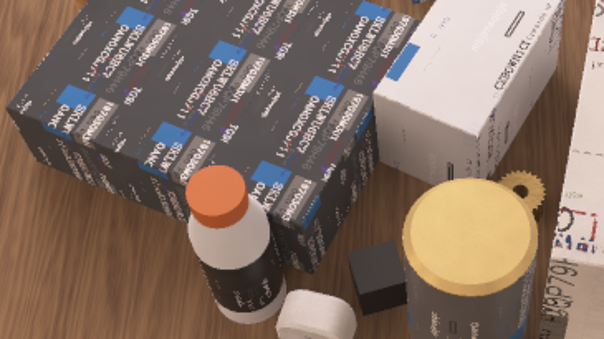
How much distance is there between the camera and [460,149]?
648 mm

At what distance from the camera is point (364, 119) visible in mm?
661

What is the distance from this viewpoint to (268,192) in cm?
64.0

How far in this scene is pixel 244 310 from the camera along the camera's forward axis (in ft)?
2.120

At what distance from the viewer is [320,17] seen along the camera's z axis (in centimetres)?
70.5

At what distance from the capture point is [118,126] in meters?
0.677

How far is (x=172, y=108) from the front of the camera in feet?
2.229

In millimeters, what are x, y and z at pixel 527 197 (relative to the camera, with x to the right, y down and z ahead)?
(134, 16, 664)

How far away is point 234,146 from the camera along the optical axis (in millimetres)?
660

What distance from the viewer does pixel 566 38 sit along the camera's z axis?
749 mm
